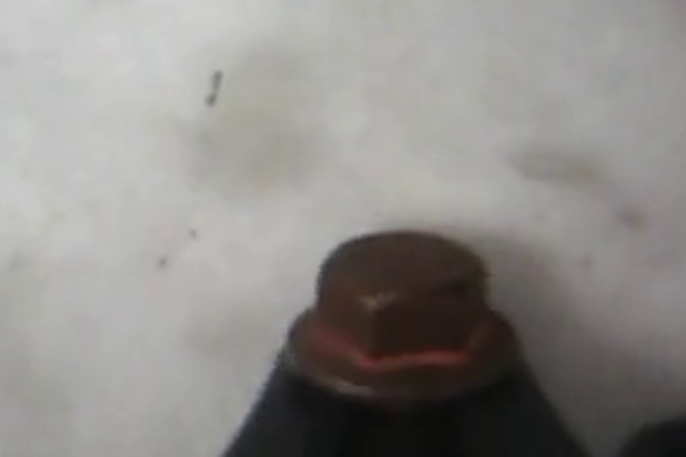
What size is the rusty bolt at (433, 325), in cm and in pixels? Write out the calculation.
True span ~ 1.9 cm
Edges: (317, 299), (513, 343)
Span in pixels = sqrt((513 - 317)**2 + (343 - 299)**2) = 201 px
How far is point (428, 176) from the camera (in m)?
0.118
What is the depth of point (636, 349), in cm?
11.9
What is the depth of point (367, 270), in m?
0.107
